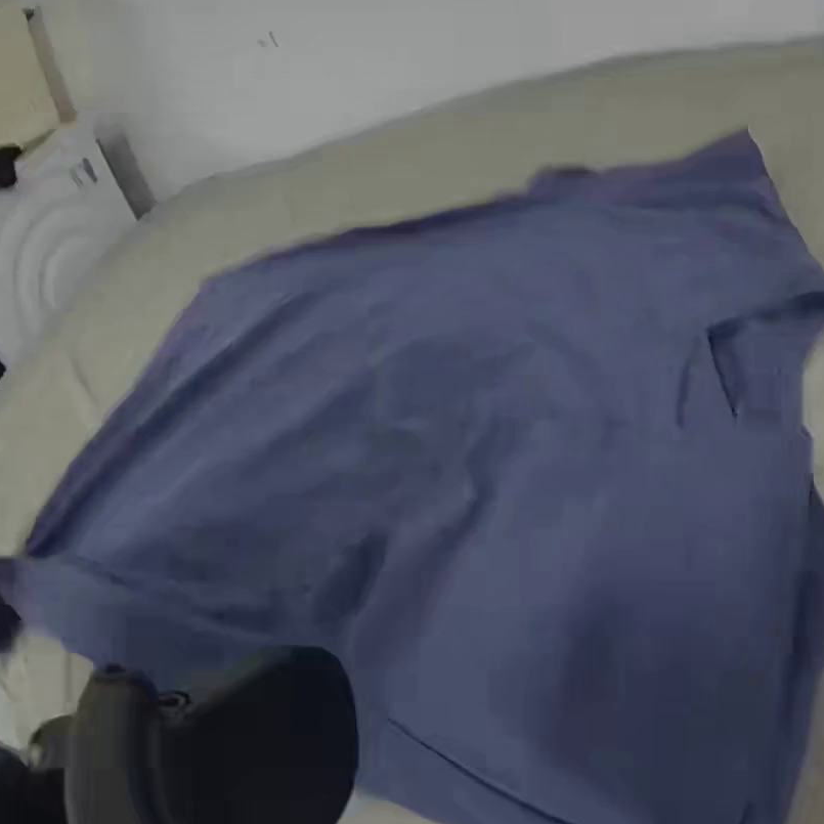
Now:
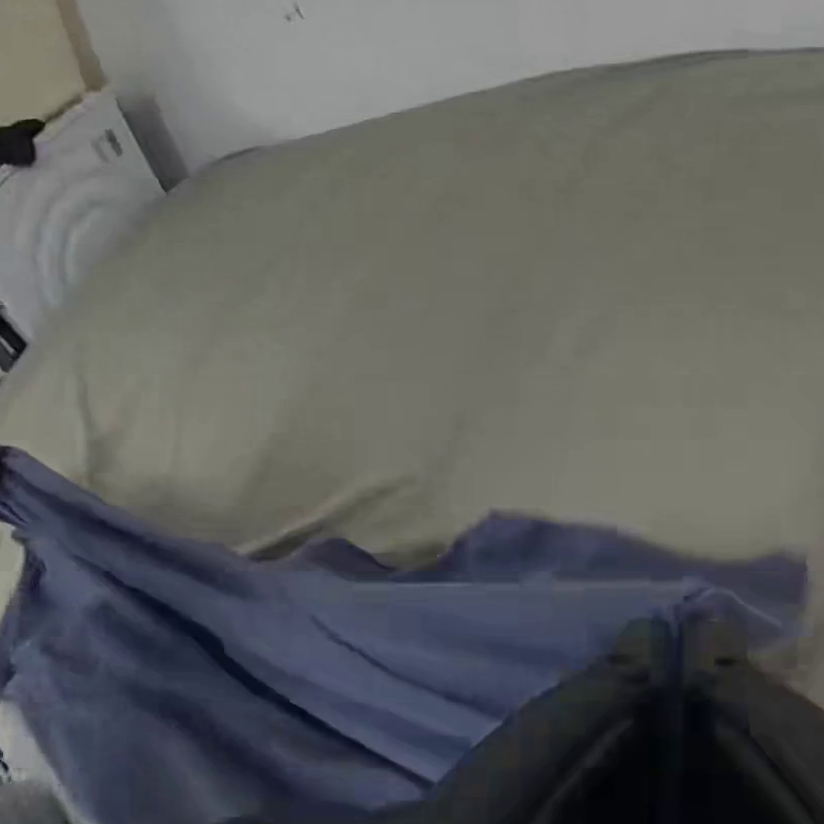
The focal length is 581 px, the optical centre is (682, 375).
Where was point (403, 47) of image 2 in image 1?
[370, 67]
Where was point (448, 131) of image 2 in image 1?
[423, 130]
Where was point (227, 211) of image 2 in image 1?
[210, 219]
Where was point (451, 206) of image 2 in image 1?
[440, 176]
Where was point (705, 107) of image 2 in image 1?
[659, 88]
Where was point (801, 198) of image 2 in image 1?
[751, 134]
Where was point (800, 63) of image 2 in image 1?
[738, 52]
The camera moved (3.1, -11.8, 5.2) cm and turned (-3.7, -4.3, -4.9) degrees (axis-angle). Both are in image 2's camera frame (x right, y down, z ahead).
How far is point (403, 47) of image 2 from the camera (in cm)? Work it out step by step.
In image 1: (370, 67)
Lens distortion: too large to triangulate
Estimated depth ≈ 95.6 cm
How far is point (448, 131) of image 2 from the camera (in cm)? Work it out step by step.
In image 1: (423, 130)
Lens distortion: too large to triangulate
Estimated depth ≈ 78.0 cm
